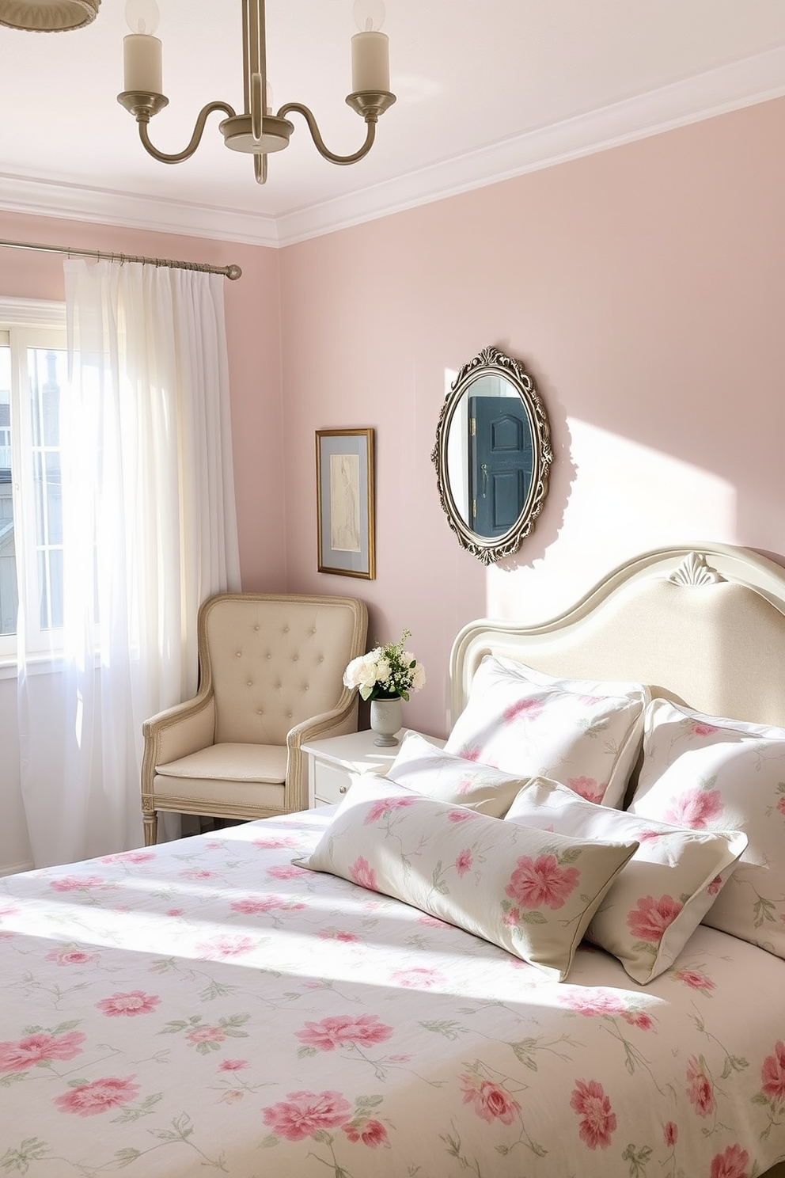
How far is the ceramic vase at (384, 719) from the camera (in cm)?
379.1
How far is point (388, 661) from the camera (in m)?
3.723
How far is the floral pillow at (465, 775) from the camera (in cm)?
277.1
